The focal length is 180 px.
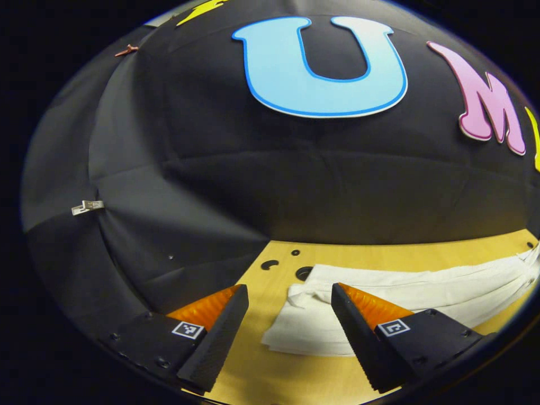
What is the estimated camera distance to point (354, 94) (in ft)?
0.703

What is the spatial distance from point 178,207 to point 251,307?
340 millimetres

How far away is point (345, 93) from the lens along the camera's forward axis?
0.218 m

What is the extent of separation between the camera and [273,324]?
0.223m

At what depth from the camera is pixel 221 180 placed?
40.8 centimetres

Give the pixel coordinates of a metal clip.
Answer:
(85,207)

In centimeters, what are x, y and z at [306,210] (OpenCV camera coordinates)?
(8.1, 2.1, 39.2)

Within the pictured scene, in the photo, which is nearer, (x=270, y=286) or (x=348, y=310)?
(x=348, y=310)

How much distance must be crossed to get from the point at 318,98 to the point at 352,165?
14.7cm

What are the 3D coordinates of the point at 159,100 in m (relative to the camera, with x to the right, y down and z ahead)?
(-0.297, -0.299, 0.329)

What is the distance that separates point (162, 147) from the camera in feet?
1.269

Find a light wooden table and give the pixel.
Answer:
[277,365]

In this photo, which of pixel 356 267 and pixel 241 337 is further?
pixel 356 267

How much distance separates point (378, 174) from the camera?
0.281 m

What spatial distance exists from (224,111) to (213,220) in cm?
31.8

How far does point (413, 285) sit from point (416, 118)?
13.47 inches

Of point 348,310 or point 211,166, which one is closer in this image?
point 348,310

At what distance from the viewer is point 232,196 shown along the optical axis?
431 millimetres

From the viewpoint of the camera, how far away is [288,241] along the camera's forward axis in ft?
1.595
